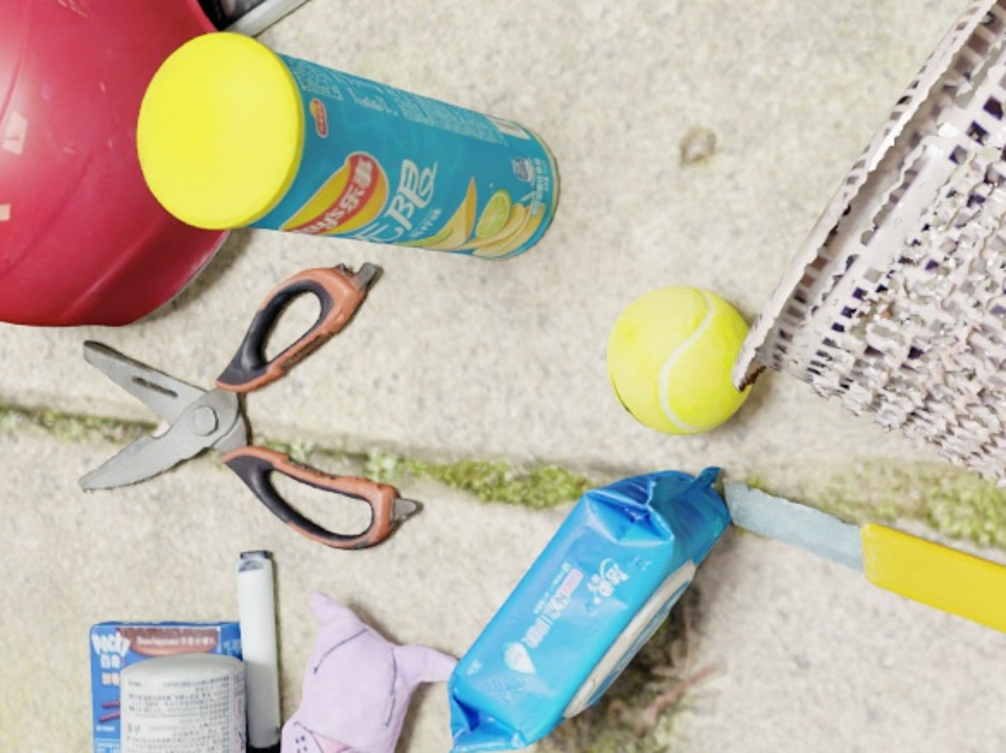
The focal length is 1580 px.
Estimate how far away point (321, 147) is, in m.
0.631
